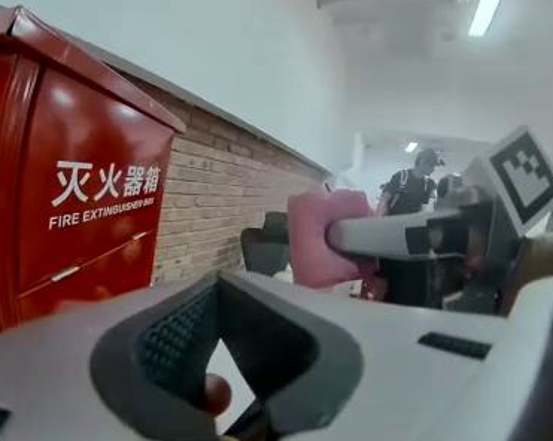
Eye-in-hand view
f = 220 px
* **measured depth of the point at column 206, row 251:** 46.5 inches
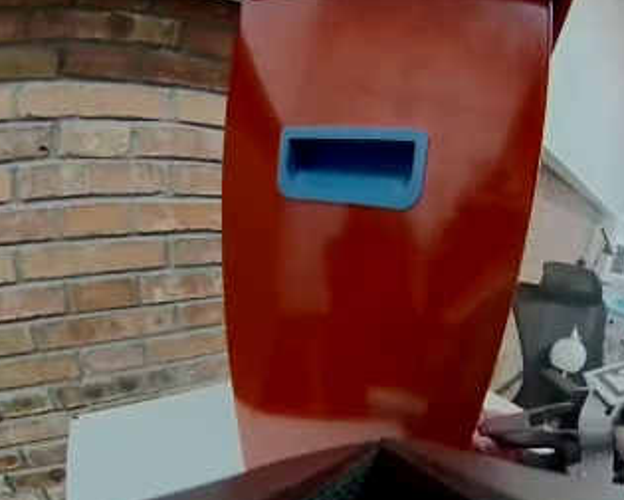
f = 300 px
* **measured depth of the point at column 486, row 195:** 4.5 inches
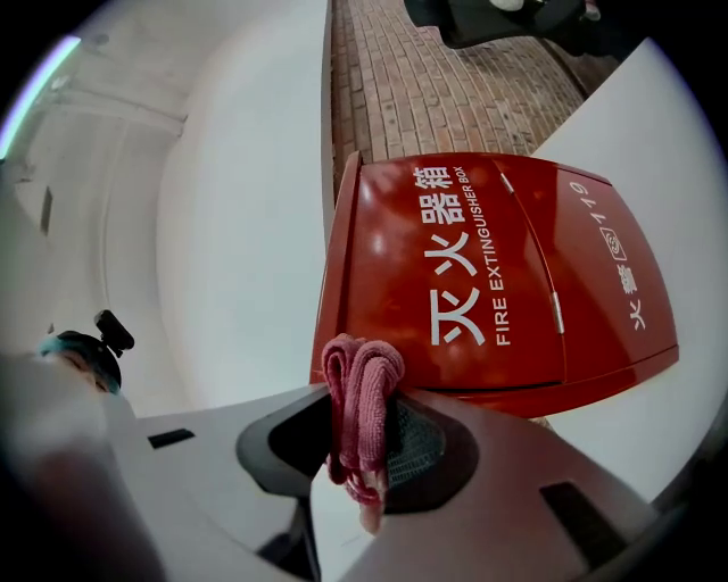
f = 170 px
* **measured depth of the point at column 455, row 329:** 4.8 inches
